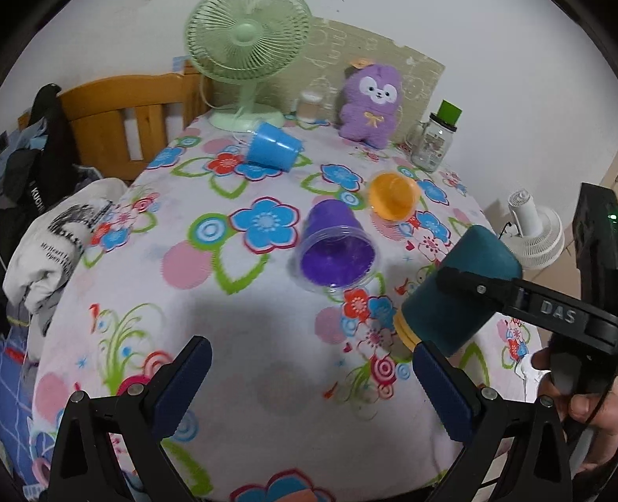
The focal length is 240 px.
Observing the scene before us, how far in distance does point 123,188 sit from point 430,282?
675 mm

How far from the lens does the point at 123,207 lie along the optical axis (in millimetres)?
251

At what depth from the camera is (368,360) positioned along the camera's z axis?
20.1cm

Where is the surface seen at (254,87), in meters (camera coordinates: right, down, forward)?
(-0.117, -0.354, 0.428)

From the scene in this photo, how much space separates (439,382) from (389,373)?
13.6cm

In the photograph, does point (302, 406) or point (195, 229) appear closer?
point (302, 406)

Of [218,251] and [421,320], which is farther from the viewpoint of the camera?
[218,251]

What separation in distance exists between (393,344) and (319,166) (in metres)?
0.310

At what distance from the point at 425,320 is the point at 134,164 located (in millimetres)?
868

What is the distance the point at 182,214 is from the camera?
26.6cm

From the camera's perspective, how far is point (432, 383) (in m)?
0.082

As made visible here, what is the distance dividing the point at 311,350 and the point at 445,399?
0.141 m

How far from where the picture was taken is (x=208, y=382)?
0.160m

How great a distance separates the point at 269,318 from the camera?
0.209m

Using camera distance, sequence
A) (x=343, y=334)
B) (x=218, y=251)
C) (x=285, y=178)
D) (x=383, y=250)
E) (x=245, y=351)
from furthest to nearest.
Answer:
(x=285, y=178) > (x=383, y=250) > (x=218, y=251) > (x=343, y=334) > (x=245, y=351)

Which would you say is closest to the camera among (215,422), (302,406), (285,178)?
(215,422)

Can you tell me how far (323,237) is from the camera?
0.646ft

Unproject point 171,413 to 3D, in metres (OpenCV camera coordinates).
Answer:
(-0.050, 0.057, 0.062)

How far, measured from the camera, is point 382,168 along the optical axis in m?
0.463

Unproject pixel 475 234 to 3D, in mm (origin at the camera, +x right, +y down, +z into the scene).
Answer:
(122, -15, 147)

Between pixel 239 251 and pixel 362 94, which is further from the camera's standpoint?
pixel 362 94

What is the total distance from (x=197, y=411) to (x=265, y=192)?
27.3 centimetres

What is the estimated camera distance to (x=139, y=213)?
25.1 centimetres
